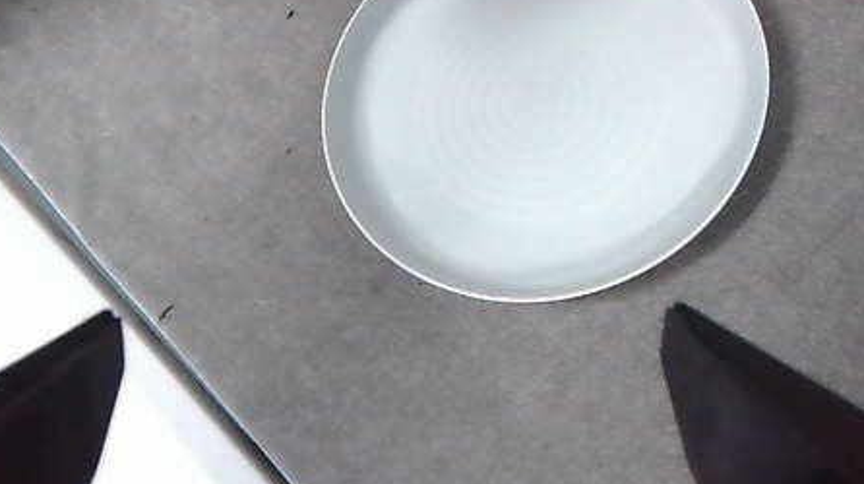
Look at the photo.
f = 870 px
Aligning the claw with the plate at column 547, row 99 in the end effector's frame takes 6.6 centimetres to the right and 5.3 centimetres down.
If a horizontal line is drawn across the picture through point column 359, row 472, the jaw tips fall above it.
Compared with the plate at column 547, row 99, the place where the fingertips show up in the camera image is lower.
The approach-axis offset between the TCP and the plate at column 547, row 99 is 24.8 centimetres.
